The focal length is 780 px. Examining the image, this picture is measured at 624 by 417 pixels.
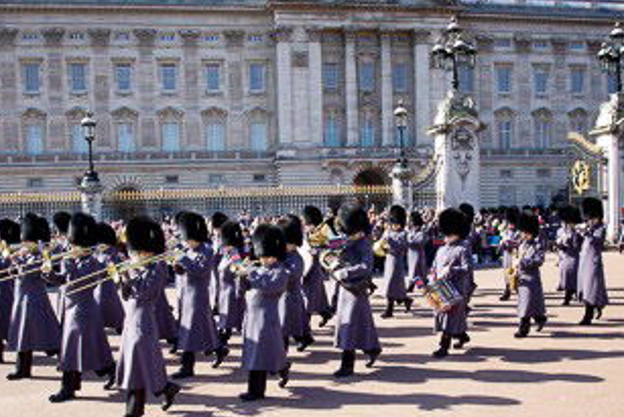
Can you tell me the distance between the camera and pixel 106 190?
4829 cm

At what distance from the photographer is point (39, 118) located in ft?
161

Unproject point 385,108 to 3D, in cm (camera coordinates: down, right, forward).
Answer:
(-646, 482, 5138)

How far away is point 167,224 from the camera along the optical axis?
2699 centimetres

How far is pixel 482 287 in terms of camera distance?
61.8 feet

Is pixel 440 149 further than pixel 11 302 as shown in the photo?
Yes

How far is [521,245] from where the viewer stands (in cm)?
1205

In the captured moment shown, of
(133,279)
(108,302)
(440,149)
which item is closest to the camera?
(133,279)

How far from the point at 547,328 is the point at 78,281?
7565 millimetres

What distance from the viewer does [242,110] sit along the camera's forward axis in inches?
2018

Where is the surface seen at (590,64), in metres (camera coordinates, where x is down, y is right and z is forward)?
(-10.13, 19.66, 55.00)

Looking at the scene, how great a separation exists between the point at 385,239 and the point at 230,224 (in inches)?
176

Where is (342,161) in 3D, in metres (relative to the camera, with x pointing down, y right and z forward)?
(-2.94, 1.98, 50.08)

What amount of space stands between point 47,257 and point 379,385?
14.3ft

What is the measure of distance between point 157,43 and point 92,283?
1727 inches

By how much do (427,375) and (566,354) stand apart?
2235 mm

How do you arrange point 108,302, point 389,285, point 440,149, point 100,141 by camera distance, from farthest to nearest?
point 100,141
point 440,149
point 389,285
point 108,302

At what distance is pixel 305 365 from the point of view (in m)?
10.5

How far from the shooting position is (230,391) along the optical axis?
907 centimetres

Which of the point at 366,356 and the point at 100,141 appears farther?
the point at 100,141

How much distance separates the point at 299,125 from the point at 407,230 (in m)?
34.9

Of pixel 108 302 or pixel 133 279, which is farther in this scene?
pixel 108 302

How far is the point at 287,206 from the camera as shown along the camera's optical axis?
115 feet
